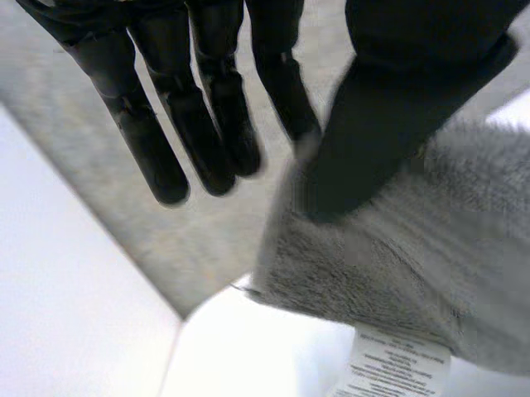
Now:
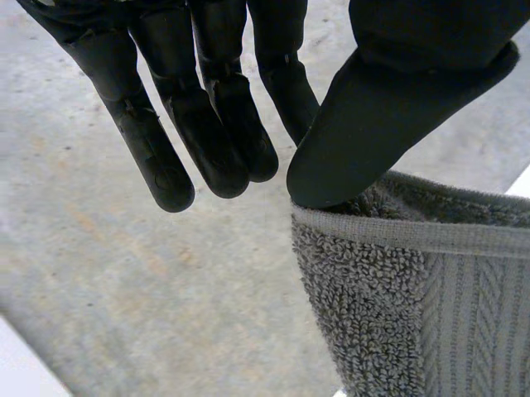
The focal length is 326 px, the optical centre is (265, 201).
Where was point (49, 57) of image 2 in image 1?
out of view
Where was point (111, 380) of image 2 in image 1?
[86, 148]
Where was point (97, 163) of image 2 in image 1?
out of view
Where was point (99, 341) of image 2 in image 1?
[72, 100]
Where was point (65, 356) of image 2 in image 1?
[31, 109]
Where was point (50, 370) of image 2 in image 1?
[15, 120]
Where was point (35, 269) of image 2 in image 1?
out of view
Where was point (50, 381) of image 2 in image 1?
[14, 131]
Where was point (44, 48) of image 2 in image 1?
out of view
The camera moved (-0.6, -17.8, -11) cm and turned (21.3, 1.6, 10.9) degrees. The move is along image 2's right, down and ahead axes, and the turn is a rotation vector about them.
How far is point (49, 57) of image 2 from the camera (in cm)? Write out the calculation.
Same point in image 1: out of view, so can't triangulate
Depth by eye ≈ 69.8 cm
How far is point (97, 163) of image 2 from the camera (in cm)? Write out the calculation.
Same point in image 1: out of view, so can't triangulate
Depth by eye ≈ 67.2 cm
